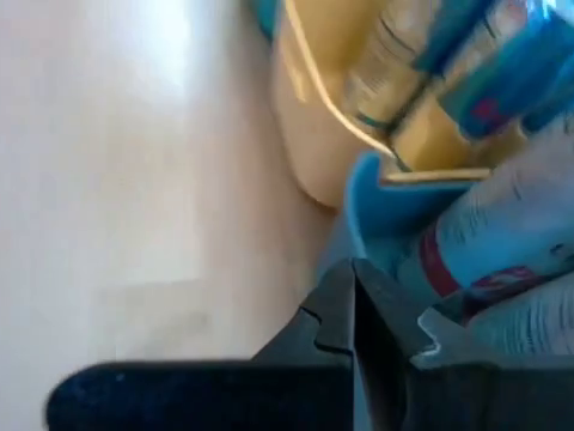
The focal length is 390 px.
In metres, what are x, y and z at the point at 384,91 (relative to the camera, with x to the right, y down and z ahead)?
(0.064, -0.081, 0.249)

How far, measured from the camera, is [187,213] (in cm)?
21.4

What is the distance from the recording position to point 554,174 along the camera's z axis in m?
0.128

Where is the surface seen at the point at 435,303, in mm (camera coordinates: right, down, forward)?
(75, 44, 190)

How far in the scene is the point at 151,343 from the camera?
179mm

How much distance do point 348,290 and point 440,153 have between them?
17.9 centimetres

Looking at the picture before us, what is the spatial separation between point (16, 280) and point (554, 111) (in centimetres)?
28.2

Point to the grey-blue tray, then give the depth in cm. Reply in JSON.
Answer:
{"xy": [370, 204], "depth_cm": 19.9}

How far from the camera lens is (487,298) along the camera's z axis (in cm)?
16.9

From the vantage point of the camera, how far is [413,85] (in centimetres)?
23.9

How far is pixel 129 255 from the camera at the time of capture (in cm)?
19.5

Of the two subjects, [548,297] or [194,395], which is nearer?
[194,395]

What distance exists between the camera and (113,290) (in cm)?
18.5

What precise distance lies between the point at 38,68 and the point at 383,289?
0.242m

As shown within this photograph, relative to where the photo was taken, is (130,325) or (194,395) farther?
(130,325)

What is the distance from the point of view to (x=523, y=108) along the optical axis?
199 mm

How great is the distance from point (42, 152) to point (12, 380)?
0.110 meters
